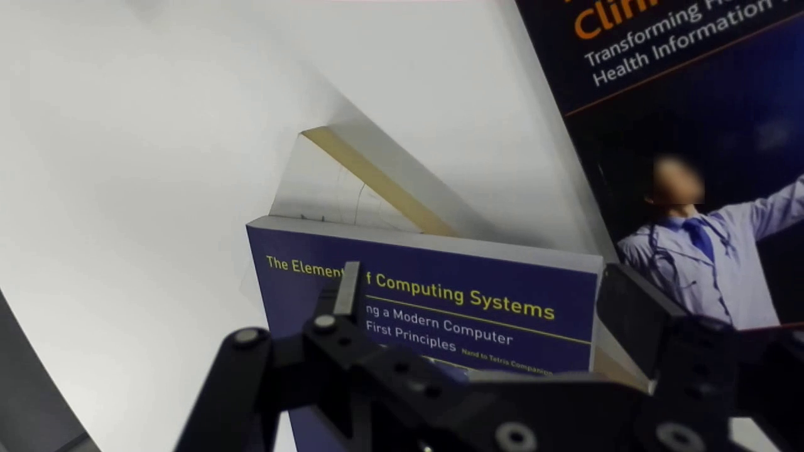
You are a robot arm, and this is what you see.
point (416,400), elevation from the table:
0.156 metres.
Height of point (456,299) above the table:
0.037 metres.
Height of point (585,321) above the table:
0.036 metres.
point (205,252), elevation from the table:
0.000 metres.
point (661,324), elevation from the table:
0.086 metres.
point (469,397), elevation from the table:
0.151 metres.
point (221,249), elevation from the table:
0.000 metres.
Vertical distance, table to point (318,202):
0.019 metres.
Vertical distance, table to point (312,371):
0.145 metres.
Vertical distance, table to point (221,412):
0.174 metres.
